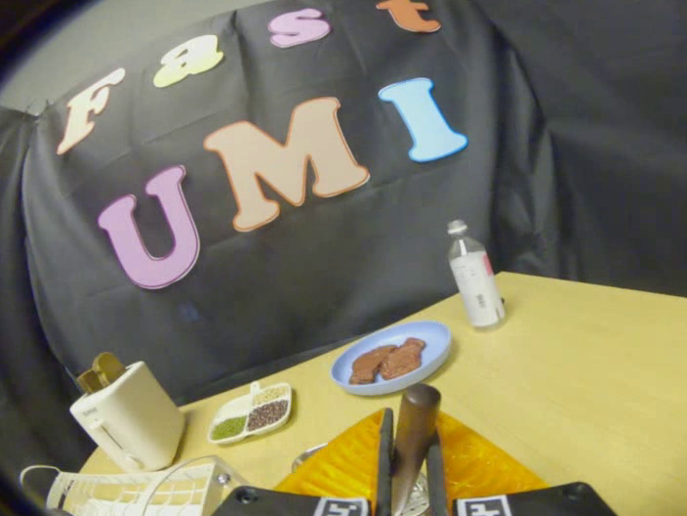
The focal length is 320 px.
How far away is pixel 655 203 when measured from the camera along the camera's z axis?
55.3 centimetres

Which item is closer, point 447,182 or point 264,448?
point 264,448

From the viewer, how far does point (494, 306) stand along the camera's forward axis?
18.04 inches

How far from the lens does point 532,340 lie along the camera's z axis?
36.8 cm

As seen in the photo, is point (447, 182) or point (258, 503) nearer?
point (258, 503)

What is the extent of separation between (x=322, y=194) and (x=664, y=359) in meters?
0.801

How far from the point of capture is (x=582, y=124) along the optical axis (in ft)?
2.343

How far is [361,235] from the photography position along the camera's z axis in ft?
2.751

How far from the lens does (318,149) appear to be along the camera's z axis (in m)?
0.815

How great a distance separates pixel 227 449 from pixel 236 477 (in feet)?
0.663

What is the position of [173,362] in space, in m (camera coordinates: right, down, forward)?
(-0.494, 0.305, 0.759)

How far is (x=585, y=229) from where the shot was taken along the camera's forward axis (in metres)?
0.825

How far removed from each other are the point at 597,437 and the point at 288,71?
110.0 centimetres

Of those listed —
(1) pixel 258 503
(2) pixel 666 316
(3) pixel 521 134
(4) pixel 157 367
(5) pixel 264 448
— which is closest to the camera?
(1) pixel 258 503

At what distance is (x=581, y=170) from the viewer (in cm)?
78.1

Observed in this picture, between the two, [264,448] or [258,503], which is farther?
[264,448]

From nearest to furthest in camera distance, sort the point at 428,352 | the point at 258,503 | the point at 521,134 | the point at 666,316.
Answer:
1. the point at 258,503
2. the point at 666,316
3. the point at 428,352
4. the point at 521,134

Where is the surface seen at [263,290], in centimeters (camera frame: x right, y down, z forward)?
(-20.7, 9.1, 80.1)

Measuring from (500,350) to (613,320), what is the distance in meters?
0.174

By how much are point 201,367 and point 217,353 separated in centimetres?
7.4

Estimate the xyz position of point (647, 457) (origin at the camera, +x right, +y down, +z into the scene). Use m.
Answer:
(0.219, 0.171, 0.106)

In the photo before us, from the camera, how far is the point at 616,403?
18.3cm

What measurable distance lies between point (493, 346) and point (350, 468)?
0.387 meters
